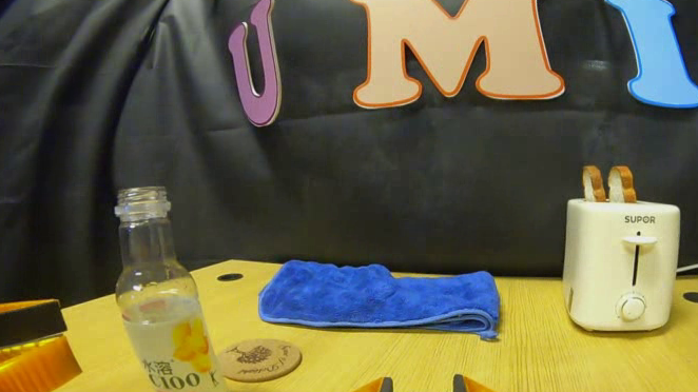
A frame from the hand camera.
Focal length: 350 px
Input: Which is more close to camera, the spot at pixel (301, 141) or the spot at pixel (659, 181)?
A) the spot at pixel (301, 141)
B) the spot at pixel (659, 181)
Output: B)
Input: Depth-wise, how much farther is the spot at pixel (342, 55) than the spot at pixel (592, 345)?
A) 773 millimeters
B) 353 millimeters
Output: B)
Input: Compare the spot at pixel (383, 223) with the spot at pixel (226, 388): which one is closer to the camera?
A) the spot at pixel (383, 223)
B) the spot at pixel (226, 388)
Output: B)
Input: I'd like the distance from the camera to the spot at pixel (523, 32).
A) 241 millimeters
B) 495 millimeters
Output: B)
Input: I need the actual distance from the spot at pixel (523, 32) to the spot at pixel (383, 223), not the on-screen one.
A) 499 millimeters
B) 902 millimeters
C) 276 millimeters
D) 153 millimeters
Output: A)
Input: How far is it from the spot at pixel (226, 388) over to the spot at pixel (301, 141)?
A) 549 millimeters
B) 1125 millimeters
Output: A)
